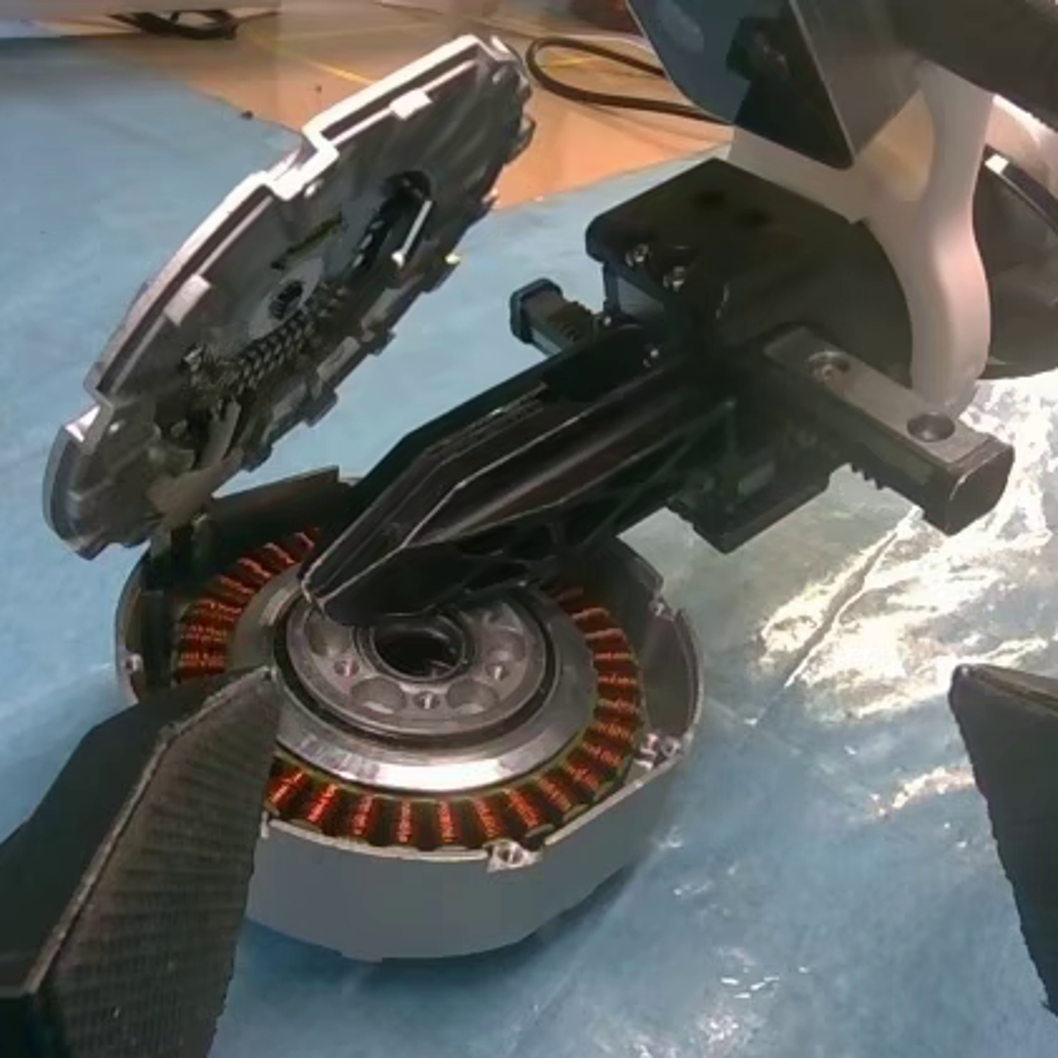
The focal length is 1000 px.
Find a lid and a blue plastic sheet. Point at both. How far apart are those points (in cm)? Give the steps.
Lid: at (292, 282), depth ≈ 13.0 cm
Blue plastic sheet: at (790, 1011), depth ≈ 15.9 cm
Offset across the image ≈ 13.1 cm
Depth offset = 15.9 - 13.0 = 2.9 cm
Distance = sqrt(offset across the image^2 + depth offset^2) = sqrt(13.1^2 + 2.9^2) = 13.4 cm
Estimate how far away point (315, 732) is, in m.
0.15
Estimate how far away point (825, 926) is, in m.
0.17
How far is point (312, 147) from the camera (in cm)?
11.5
